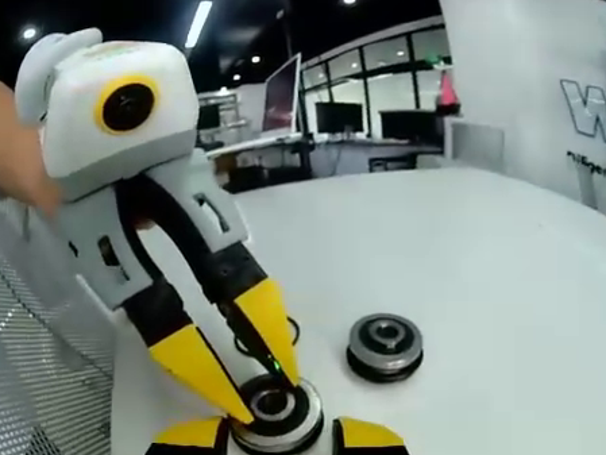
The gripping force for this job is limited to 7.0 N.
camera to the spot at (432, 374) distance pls The camera is 13.4 cm from the spot at (432, 374).
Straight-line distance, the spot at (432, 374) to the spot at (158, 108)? Estimated: 18.2 cm.
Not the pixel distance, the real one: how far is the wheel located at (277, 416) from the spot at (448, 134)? roughly 182.3 cm
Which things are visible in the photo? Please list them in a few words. Gripper, round metal parts, white table, monitors, ceiling lights, mesh panel
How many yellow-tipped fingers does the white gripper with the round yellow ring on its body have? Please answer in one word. Two
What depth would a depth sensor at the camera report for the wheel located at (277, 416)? 9.8 cm from the camera.
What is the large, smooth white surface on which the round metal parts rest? It is a white tabletop.
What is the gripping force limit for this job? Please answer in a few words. 7.0 N
